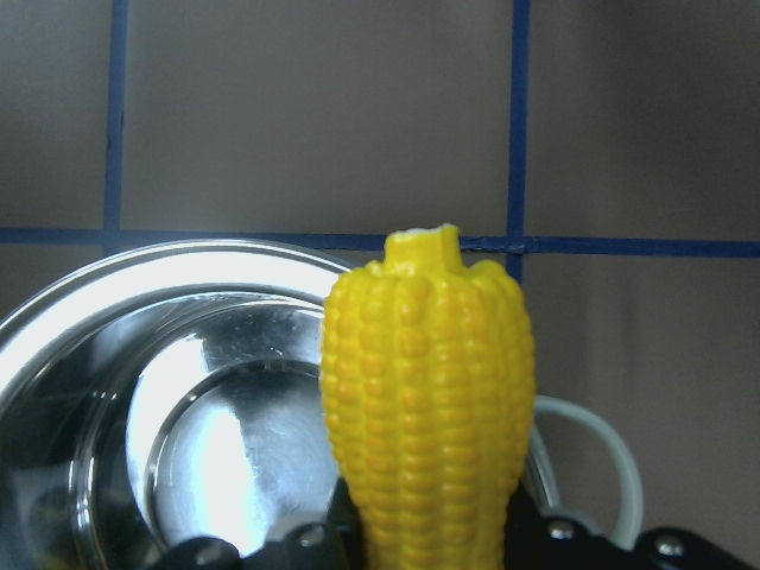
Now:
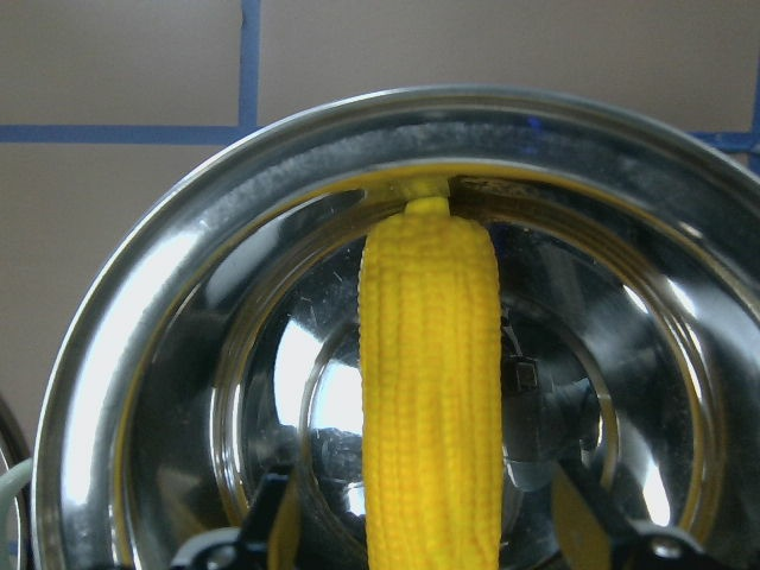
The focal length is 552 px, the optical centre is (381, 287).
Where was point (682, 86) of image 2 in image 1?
[454, 202]
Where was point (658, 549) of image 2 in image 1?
on the gripper
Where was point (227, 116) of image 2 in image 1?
[94, 221]
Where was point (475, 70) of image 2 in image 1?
[299, 187]
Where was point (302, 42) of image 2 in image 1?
[158, 161]
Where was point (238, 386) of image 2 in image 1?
[88, 454]
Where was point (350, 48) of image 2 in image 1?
[199, 167]
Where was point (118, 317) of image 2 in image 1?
out of view
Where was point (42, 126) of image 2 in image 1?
out of view
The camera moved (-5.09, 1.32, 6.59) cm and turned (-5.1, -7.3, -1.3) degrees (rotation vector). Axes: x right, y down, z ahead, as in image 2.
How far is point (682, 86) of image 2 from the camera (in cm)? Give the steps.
In image 1: (454, 202)
Lens distortion: small
With the camera's turn undone = (454, 202) rotated by (5.1, 7.3, 1.3) degrees = (532, 150)
Shift in x = 532 - 682 = -150 px
Pixels from centre = 532 - 381 = 151 px
Depth = (focal length × move right - pixels from centre × move ahead) / shift = (552 × (-5.09) - 151 × 6.59) / (-150) = (-2809.68 - 995.09) / (-150) = -3804.77 / (-150) = 25.4 cm
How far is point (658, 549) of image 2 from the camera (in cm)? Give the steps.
In image 1: it moves with the camera, so can't triangulate
Estimated depth ≈ 10.7 cm
